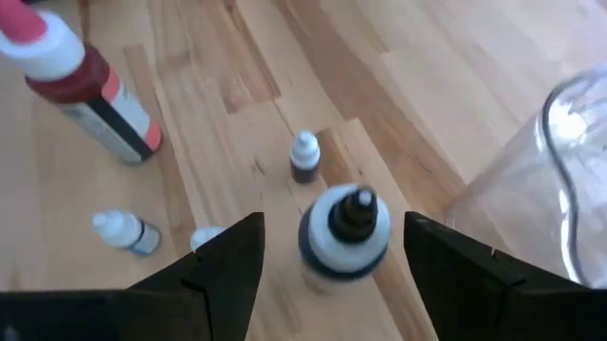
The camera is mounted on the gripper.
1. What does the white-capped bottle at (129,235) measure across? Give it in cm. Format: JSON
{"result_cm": 1.9}
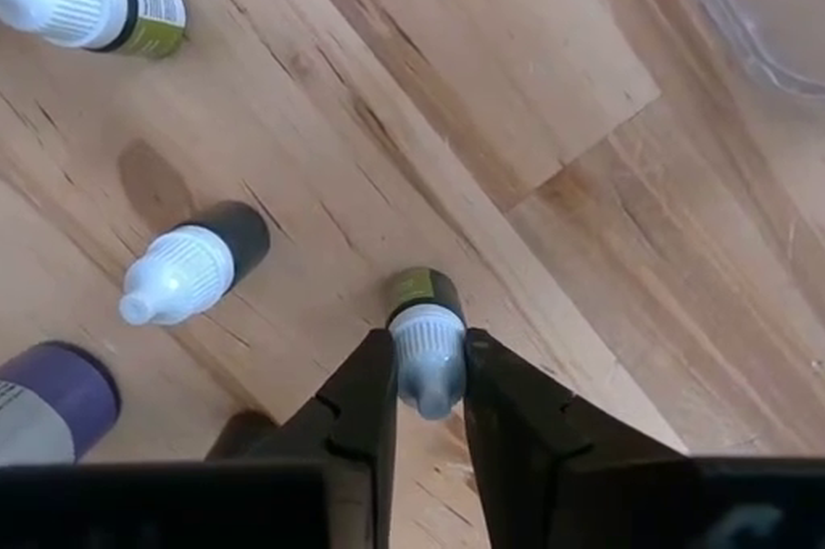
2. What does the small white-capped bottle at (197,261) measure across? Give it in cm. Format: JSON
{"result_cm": 1.7}
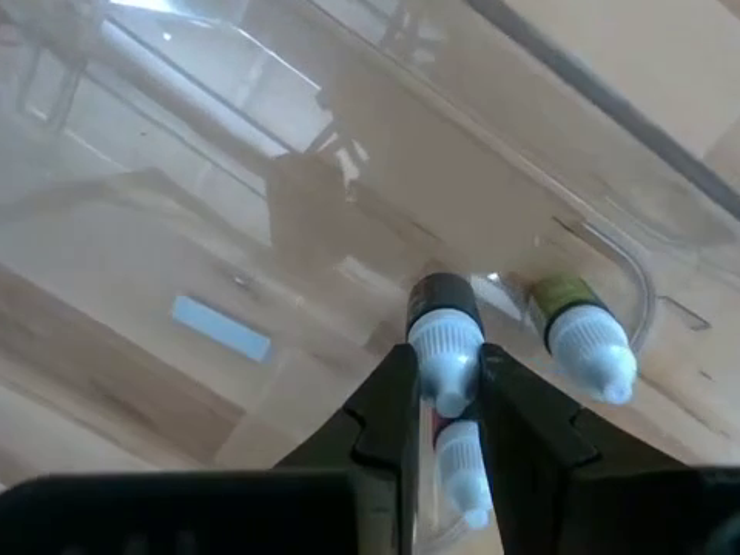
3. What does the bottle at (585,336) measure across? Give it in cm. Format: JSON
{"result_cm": 1.7}
